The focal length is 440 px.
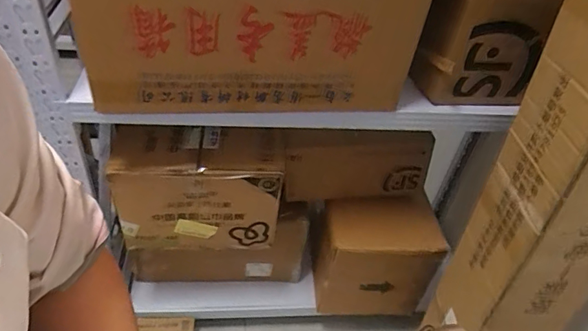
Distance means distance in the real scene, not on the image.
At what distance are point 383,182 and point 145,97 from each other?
71.9cm

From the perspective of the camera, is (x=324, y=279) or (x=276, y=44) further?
(x=324, y=279)

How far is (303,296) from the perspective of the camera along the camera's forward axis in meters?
1.481

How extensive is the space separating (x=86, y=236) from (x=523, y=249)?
0.763 metres

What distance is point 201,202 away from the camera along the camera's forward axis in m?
1.075

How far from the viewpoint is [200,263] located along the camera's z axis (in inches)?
56.08

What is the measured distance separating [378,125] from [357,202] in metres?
0.401

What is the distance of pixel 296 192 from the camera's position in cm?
125.8

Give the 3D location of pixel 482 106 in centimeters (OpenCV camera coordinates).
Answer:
(39.5, -12.5, 93.5)

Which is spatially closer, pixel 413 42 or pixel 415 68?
pixel 413 42

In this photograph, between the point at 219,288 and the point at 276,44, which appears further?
the point at 219,288

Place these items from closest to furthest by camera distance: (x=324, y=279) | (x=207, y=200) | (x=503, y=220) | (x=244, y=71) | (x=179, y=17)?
(x=179, y=17) → (x=244, y=71) → (x=503, y=220) → (x=207, y=200) → (x=324, y=279)

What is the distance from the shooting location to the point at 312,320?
1.543 meters

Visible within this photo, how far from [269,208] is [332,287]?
17.53 inches

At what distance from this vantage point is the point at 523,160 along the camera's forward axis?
80.4cm

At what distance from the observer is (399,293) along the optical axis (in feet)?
4.354

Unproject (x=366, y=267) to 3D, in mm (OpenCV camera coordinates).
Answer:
(208, 296, 1299)

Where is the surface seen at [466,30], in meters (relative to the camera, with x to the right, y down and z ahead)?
(0.309, -0.242, 0.794)

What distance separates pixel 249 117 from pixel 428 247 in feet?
2.176

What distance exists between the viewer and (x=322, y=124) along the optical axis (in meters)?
0.907

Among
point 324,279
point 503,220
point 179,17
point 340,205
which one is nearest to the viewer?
point 179,17

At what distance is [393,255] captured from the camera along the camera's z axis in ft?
4.056

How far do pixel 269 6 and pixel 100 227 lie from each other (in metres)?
0.460
